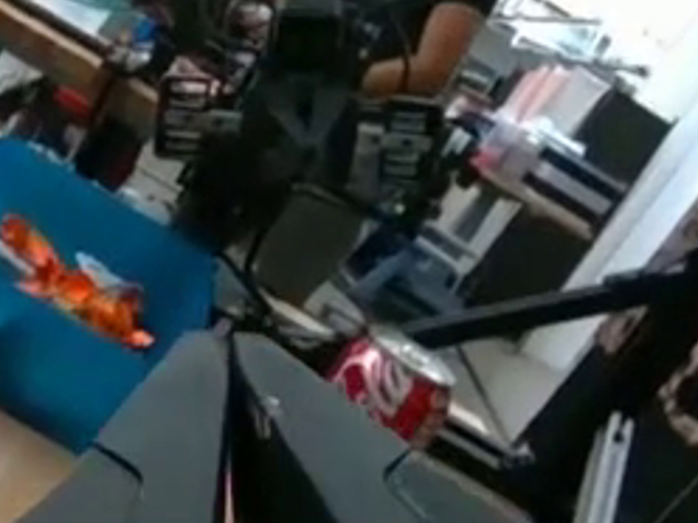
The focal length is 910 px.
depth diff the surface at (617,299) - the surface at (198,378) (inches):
28
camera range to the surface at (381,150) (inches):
24
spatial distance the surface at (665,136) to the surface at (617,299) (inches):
170
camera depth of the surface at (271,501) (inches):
3
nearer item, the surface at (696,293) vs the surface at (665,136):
surface at (696,293)
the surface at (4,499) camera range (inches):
16
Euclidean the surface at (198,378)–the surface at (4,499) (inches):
14
